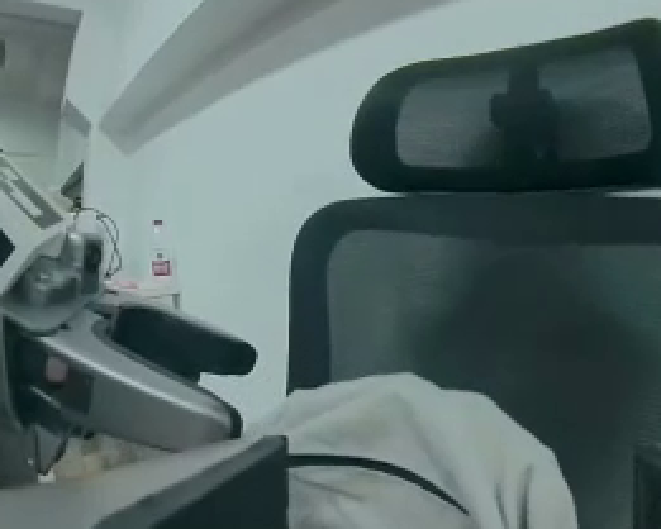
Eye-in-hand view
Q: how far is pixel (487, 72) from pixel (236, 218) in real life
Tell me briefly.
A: Just about 69.1 cm.
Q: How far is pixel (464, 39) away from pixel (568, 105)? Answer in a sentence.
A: The distance is about 23.2 cm.
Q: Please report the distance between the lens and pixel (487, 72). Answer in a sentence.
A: It's 35.6 cm away.
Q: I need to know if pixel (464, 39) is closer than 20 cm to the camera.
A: nope
